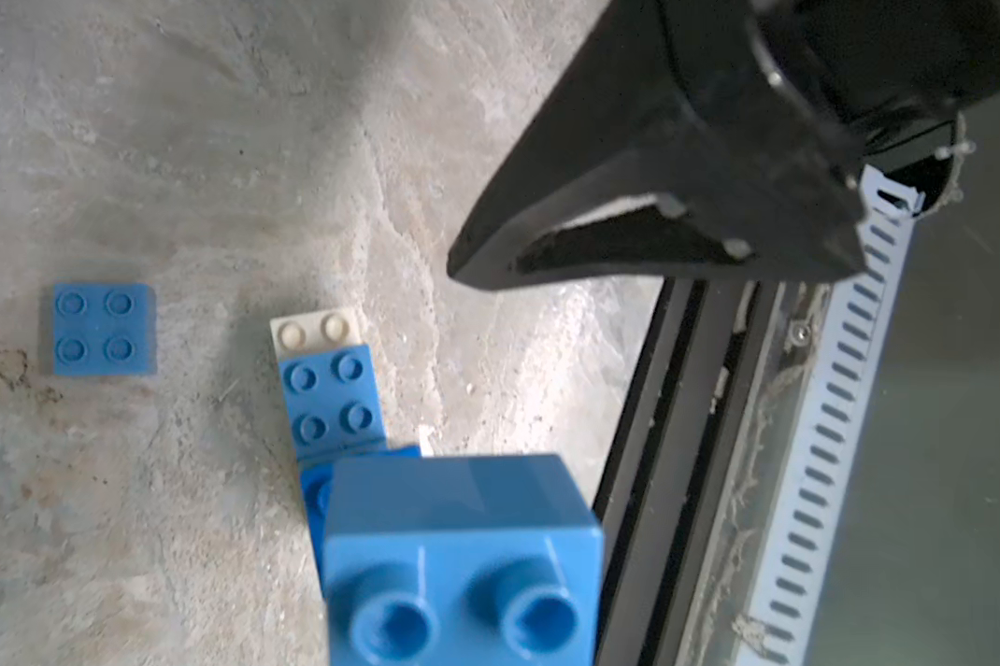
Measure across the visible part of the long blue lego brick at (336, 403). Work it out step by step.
True size: about 3.2 cm
Edges: (288, 413), (377, 395)
Size in the image = sqrt((377 - 288)^2 + (413 - 395)^2) = 91 px
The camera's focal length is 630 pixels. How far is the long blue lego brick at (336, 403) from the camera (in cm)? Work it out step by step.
Depth = focal length * true size / size in the image = 630 * 3.2 / 91 = 22.2 cm
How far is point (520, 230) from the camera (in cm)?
11.8
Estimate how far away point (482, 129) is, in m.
0.30
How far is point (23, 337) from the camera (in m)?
0.24
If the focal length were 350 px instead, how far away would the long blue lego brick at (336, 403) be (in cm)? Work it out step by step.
Depth = focal length * true size / size in the image = 350 * 3.2 / 91 = 12.3 cm
